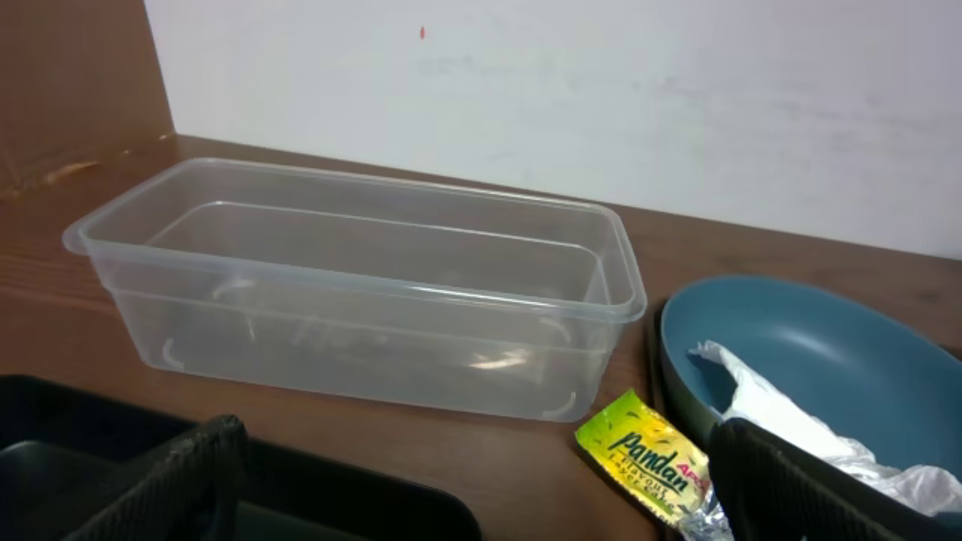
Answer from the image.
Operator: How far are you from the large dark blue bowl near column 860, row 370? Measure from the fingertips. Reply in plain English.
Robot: The distance separating the large dark blue bowl from the fingertips is 37.8 centimeters.
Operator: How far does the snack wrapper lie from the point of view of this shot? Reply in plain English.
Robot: The camera is separated from the snack wrapper by 26.8 centimeters.
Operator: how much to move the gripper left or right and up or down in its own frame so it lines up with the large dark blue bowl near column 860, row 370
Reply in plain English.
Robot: To center the large dark blue bowl near column 860, row 370 on the tool axis, the gripper moves 27.4 centimeters right and 14.8 centimeters down.
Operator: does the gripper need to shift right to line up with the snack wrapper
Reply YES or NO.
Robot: YES.
